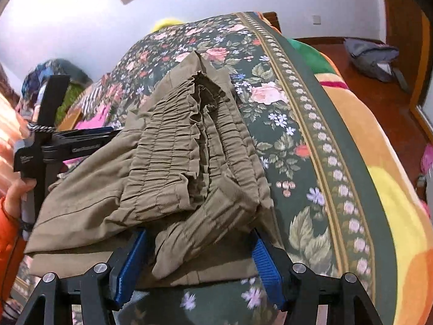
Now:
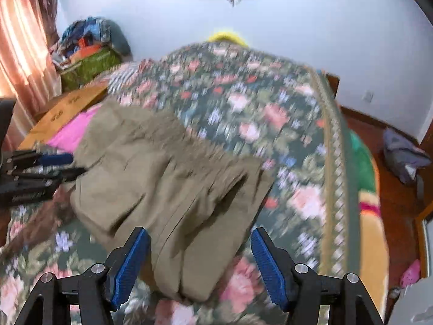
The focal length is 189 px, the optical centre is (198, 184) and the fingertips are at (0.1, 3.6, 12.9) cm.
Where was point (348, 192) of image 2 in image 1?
[301, 75]
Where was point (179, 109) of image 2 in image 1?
[141, 85]
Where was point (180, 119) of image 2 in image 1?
[143, 90]
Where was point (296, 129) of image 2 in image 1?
[237, 54]
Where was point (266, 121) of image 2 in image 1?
[211, 59]
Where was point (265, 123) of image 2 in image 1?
[210, 61]
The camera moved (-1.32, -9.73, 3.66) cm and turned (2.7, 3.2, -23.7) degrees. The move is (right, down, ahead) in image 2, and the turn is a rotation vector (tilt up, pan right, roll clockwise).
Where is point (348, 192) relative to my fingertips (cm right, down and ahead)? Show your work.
Same point in image 1: (301, 75)
Lens distortion: too large to triangulate
Depth by eye ~ 21.2 cm
Right of the camera ~ 22.0 cm
Down from the camera ~ 1.1 cm
Offset = (right, down, depth) - fingertips = (22.0, 1.1, 21.2) - (0.1, 3.6, 12.9) = (21.9, -2.5, 8.3) cm
Would the fingertips close on that exact spot? no
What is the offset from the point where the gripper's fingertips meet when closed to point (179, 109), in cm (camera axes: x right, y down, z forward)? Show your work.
Same point in image 1: (141, 85)
Lens distortion: too large to triangulate
Depth by eye ~ 32.0 cm
Right of the camera ~ -3.4 cm
Down from the camera ~ -13.5 cm
Offset = (right, down, depth) - fingertips = (-3.4, -13.5, 32.0) - (0.1, 3.6, 12.9) = (-3.5, -17.1, 19.1) cm
Would the fingertips close on that exact spot? no
